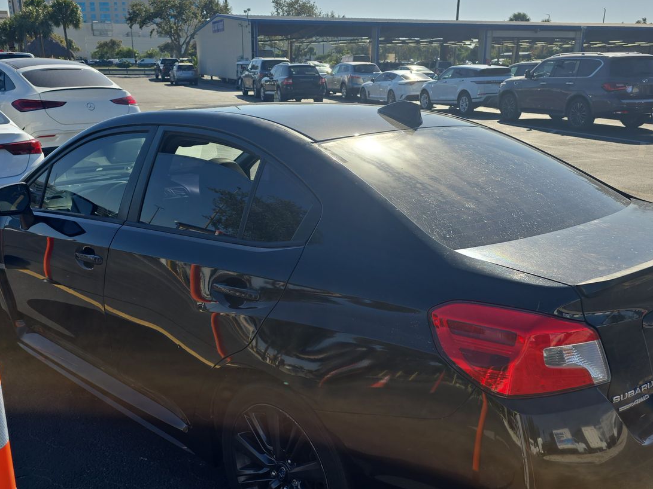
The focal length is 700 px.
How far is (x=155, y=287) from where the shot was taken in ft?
9.51

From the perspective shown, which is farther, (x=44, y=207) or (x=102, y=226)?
(x=44, y=207)

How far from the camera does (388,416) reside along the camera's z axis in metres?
2.10

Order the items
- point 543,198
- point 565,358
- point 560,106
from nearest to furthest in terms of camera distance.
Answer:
point 565,358 < point 543,198 < point 560,106

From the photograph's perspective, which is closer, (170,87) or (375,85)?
(375,85)

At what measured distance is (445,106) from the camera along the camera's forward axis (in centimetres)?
2593

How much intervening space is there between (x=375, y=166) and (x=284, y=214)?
0.39 m

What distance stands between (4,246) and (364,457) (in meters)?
2.79

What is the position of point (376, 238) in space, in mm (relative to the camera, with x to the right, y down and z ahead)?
(167, -18, 2330)

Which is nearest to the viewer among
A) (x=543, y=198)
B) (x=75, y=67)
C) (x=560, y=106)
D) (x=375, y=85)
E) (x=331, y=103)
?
(x=543, y=198)

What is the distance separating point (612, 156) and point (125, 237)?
12101 millimetres

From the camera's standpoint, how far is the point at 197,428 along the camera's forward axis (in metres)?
2.80

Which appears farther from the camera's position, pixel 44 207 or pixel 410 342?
pixel 44 207

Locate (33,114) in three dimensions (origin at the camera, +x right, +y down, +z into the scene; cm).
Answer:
(-439, -195, 1057)

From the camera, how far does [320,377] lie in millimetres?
2263

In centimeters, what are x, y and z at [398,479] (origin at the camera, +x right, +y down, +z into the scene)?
(22, 72, 211)

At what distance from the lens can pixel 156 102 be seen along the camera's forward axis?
27939 mm

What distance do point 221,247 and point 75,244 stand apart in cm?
107

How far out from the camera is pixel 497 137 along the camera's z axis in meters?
3.49

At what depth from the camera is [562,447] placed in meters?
1.91

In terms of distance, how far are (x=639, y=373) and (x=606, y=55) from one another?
17.6 meters

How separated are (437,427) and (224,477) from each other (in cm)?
141

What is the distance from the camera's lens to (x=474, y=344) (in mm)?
1985
